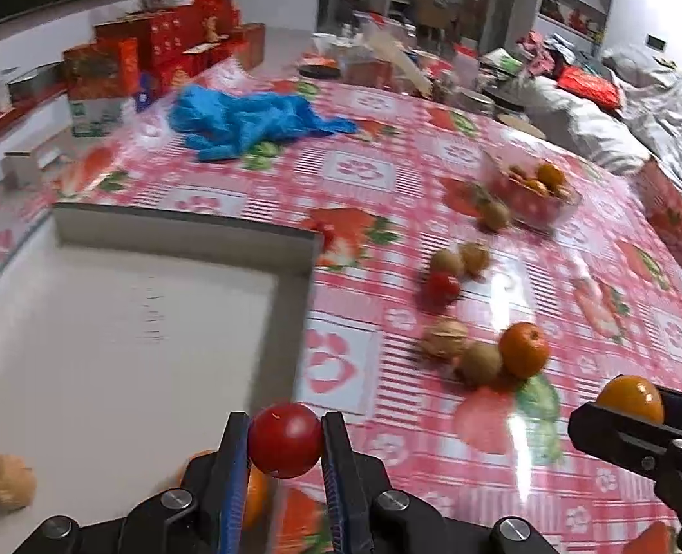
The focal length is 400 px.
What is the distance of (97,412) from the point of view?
0.570 feet

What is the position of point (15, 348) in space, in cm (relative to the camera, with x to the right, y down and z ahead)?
(-20.6, 4.0, 18.8)

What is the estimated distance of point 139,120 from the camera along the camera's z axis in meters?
0.38

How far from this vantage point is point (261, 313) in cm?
24.5

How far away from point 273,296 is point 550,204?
0.967 feet

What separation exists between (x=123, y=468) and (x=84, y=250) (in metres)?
0.18

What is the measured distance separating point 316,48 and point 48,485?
1291mm

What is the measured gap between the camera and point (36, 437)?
0.502ft

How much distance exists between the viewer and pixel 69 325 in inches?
8.25

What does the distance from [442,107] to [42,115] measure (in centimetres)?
171.1

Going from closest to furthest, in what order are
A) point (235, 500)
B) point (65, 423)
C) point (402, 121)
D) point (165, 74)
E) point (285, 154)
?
1. point (235, 500)
2. point (65, 423)
3. point (285, 154)
4. point (402, 121)
5. point (165, 74)

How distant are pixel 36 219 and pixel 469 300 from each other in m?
0.35

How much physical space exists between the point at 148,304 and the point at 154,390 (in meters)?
0.07

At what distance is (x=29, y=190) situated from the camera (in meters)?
1.24

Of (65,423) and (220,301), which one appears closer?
(65,423)

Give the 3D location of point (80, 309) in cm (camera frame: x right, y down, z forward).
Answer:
(-17.1, 1.8, 22.1)

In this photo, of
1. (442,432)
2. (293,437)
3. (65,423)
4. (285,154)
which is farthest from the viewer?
(285,154)

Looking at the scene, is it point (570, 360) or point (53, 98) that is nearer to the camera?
point (570, 360)

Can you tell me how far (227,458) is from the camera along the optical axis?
8.8 cm

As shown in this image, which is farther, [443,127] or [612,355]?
[443,127]

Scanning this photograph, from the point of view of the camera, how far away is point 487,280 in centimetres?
31.4

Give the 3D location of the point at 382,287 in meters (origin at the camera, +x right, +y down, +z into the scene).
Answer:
(0.030, 0.008, 0.285)

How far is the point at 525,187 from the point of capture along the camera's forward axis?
354 millimetres
